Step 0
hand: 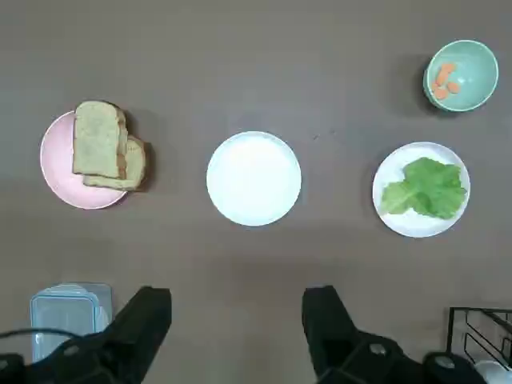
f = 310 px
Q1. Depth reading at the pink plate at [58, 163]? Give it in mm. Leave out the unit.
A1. 629

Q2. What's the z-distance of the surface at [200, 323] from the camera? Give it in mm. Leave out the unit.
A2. 662

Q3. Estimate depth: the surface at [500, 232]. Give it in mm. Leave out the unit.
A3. 606

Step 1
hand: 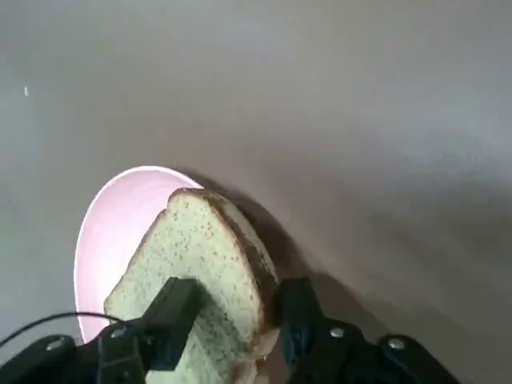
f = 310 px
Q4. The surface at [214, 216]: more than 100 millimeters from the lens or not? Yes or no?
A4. Yes

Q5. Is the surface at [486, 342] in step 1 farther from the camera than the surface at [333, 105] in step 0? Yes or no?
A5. No

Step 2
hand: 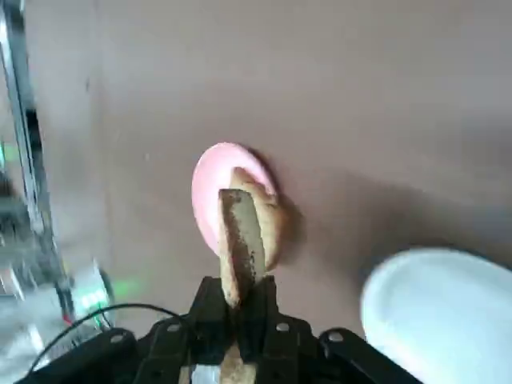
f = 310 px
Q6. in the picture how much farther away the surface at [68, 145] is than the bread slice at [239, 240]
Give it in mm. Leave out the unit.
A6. 1054

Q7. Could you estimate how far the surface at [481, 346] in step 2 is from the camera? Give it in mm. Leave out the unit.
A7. 291

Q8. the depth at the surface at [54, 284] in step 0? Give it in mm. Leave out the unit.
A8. 673

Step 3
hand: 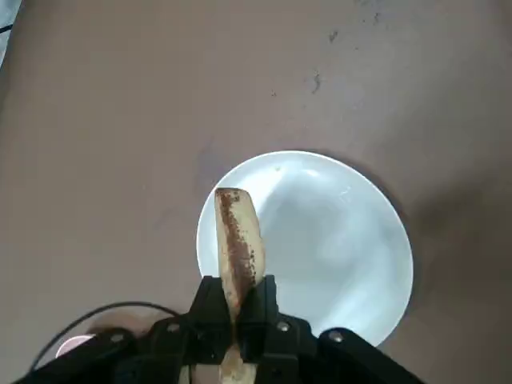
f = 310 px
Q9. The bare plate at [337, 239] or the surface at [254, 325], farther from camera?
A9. bare plate at [337, 239]

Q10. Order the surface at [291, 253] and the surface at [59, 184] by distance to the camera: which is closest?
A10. surface at [291, 253]

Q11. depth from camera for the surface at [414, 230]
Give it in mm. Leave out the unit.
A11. 233

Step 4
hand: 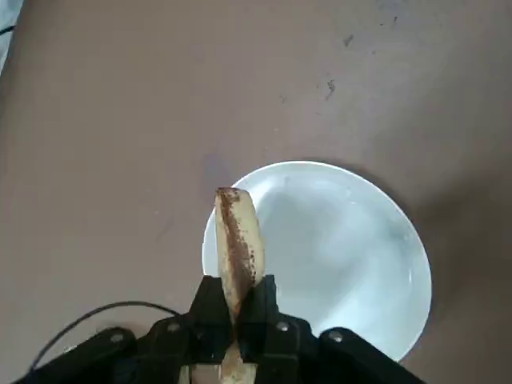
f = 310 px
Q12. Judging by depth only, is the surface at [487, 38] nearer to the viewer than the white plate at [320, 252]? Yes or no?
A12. Yes

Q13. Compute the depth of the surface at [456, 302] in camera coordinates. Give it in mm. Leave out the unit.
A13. 221

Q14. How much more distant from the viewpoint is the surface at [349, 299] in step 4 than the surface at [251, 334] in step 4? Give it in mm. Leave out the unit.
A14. 136

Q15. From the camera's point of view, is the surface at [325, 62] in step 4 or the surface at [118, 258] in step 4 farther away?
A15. surface at [118, 258] in step 4

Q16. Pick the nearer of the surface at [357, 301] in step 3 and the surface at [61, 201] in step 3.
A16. surface at [357, 301] in step 3

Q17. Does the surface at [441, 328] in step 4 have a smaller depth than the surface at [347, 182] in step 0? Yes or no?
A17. Yes

